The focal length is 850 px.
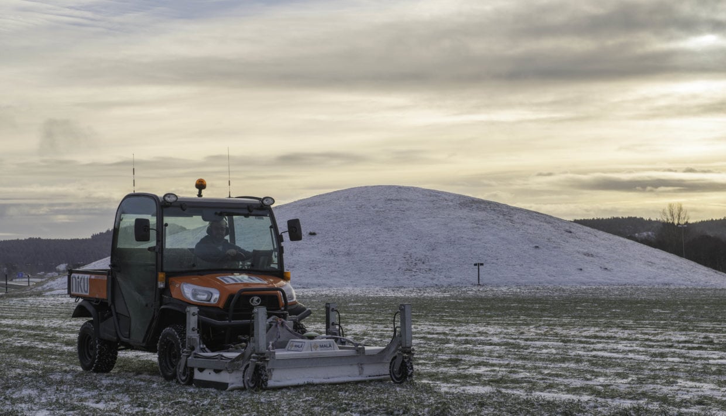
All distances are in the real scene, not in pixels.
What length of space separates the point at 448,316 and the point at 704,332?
9.83 metres

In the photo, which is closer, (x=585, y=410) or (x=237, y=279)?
(x=585, y=410)

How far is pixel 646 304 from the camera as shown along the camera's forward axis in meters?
37.9

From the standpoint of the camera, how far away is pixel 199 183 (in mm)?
13719

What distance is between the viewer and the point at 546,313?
1207 inches

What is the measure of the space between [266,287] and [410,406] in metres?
3.12

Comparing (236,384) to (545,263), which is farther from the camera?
(545,263)

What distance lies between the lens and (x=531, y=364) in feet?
46.9

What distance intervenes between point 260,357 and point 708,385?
6123 millimetres

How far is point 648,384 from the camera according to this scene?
38.7 feet

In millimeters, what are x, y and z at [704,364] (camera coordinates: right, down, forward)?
(5697, 2607, 14141)

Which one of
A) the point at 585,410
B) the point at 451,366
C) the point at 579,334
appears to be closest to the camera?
the point at 585,410

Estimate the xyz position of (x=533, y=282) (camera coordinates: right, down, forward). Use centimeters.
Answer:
(1445, 629, 7194)

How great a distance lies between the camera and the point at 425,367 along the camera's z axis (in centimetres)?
1413

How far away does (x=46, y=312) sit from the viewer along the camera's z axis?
116 ft

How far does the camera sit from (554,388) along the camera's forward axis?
37.6 ft

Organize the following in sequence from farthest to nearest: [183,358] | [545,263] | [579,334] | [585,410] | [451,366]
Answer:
[545,263], [579,334], [451,366], [183,358], [585,410]

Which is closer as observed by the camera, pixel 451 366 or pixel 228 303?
pixel 228 303

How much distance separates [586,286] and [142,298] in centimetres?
5918

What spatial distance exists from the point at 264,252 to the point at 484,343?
23.0 feet

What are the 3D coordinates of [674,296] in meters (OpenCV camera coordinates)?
(18.26, 5.17, 49.66)

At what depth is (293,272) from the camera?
74000 mm

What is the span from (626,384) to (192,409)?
5.99 meters
